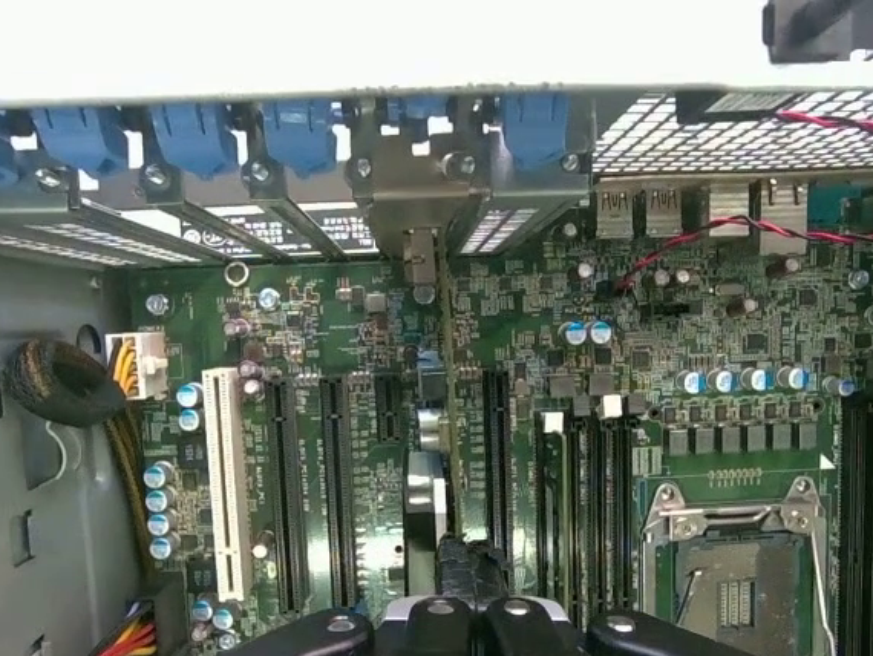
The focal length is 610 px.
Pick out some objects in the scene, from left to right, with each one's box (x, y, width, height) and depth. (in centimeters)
- blue plastic clip: [31, 107, 98, 71], 10.5 cm
- cylindrical capacitor: [142, 461, 33, 28], 22.3 cm
- cylindrical capacitor: [144, 486, 32, 27], 22.3 cm
- cylindrical capacitor: [147, 509, 31, 27], 22.4 cm
- cylindrical capacitor: [149, 532, 32, 29], 22.4 cm
- blue plastic clip: [150, 103, 87, 76], 10.4 cm
- cylindrical capacitor: [176, 382, 28, 27], 22.1 cm
- cylindrical capacitor: [178, 409, 24, 23], 22.2 cm
- white PCI slot: [202, 368, 51, 233], 22.1 cm
- blue plastic clip: [262, 100, 75, 78], 10.5 cm
- black memory slot: [266, 380, 43, 232], 23.4 cm
- black memory slot: [319, 377, 38, 230], 23.1 cm
- black memory slot: [482, 369, 31, 216], 22.9 cm
- blue plastic clip: [501, 93, 69, 77], 10.7 cm
- cylindrical capacitor: [559, 322, 29, 24], 22.4 cm
- cylindrical capacitor: [740, 368, 29, 23], 22.7 cm
- cylindrical capacitor: [775, 366, 34, 25], 22.8 cm

